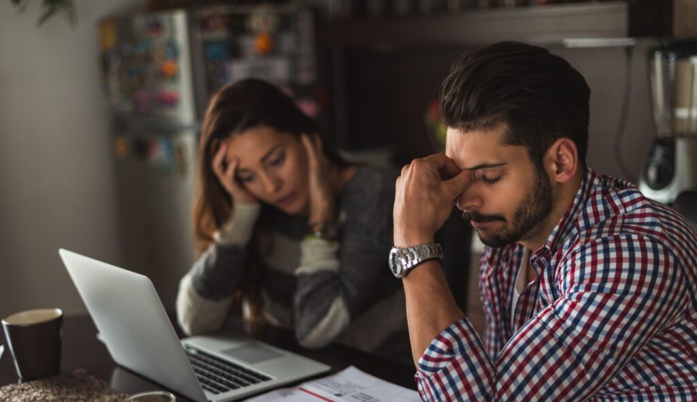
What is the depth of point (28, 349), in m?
1.365
